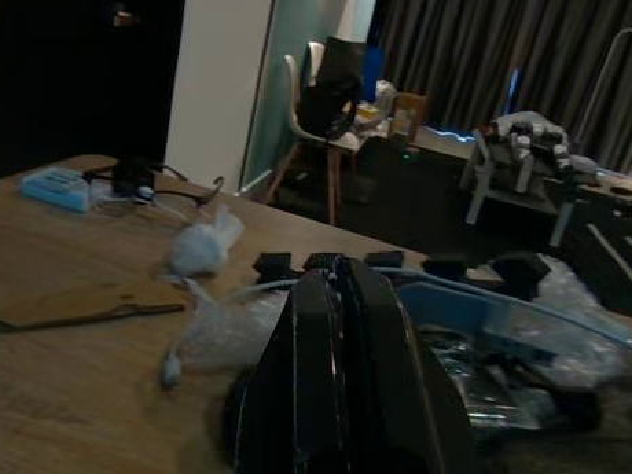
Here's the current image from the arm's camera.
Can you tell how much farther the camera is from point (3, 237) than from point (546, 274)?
121 mm
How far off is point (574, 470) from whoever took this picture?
306 mm
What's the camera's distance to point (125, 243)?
558 mm
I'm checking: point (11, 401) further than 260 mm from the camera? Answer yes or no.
yes
